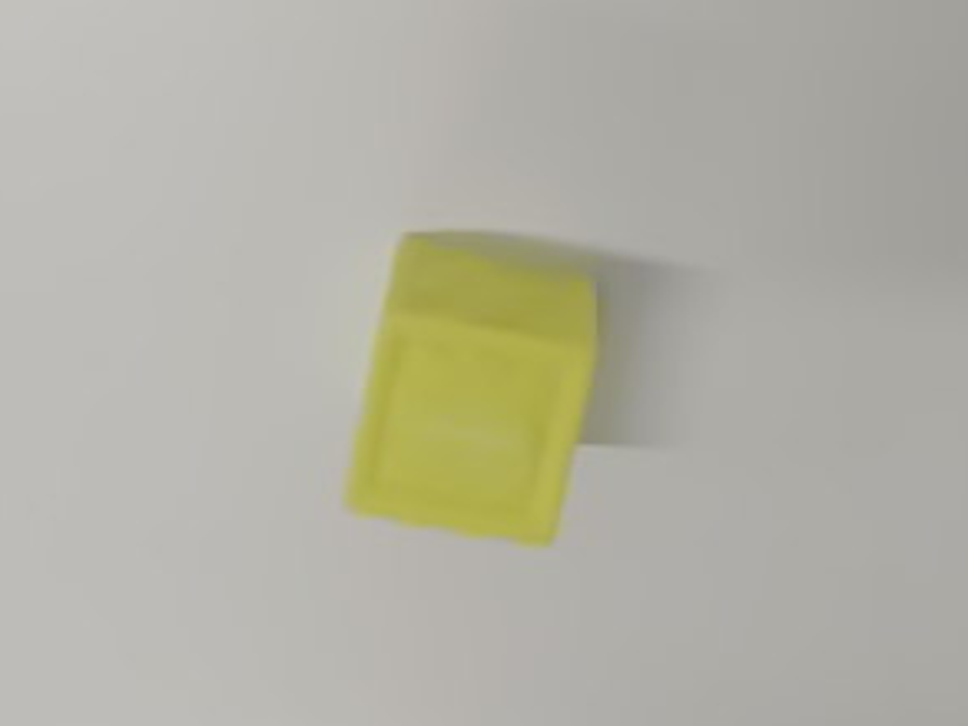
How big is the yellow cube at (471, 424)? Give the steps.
Physical size ≈ 7.3 cm
Endpoints: (451, 527), (506, 254)
Size in the image = √((506 − 451)² + (527 − 254)²) = 278 px
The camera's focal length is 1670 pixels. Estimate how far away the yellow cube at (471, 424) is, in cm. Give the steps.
Depth = focal length × physical size ÷ size in the image = 1670 × 7.3 ÷ 278 = 43.9 cm
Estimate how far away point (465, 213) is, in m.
0.45
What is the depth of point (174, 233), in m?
0.45
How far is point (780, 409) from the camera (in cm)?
46.7
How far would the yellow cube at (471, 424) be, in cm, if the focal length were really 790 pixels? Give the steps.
Depth = focal length × physical size ÷ size in the image = 790 × 7.3 ÷ 278 = 20.7 cm
